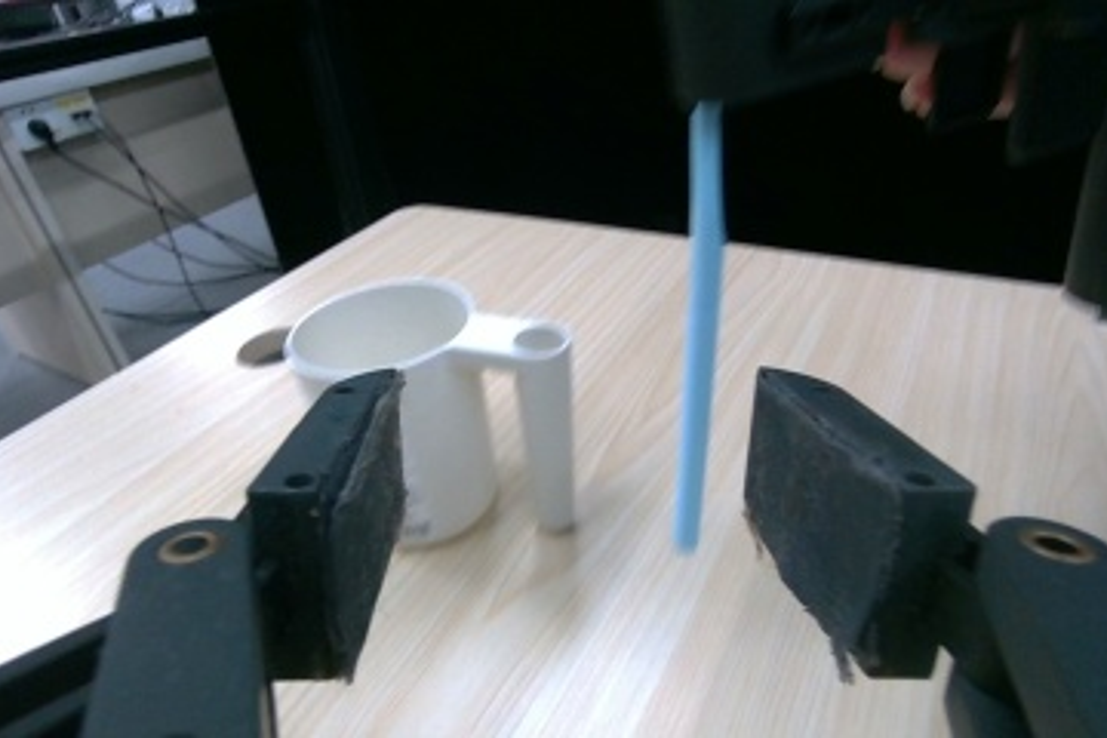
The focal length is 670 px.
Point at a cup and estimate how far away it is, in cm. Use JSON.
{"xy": [407, 324], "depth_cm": 30.2}
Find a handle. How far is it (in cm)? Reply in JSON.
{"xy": [515, 345], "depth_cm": 24.2}
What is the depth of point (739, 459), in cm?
31.9
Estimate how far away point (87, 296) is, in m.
1.459
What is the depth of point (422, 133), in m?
1.268
